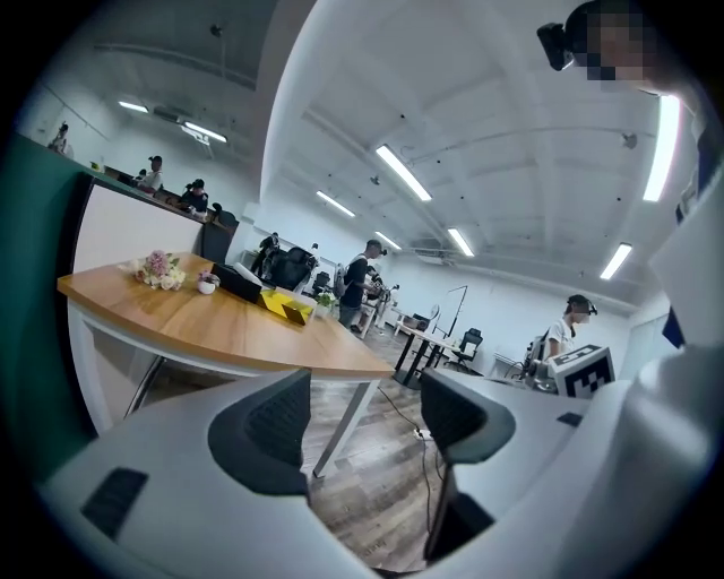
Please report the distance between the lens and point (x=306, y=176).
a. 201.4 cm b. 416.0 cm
b
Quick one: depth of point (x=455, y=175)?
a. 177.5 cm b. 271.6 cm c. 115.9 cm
b
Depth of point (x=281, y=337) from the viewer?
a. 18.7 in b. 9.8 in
a
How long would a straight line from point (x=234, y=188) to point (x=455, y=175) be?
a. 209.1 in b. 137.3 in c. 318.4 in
a
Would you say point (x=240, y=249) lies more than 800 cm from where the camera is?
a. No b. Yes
a
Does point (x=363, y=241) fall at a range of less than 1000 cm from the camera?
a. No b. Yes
b
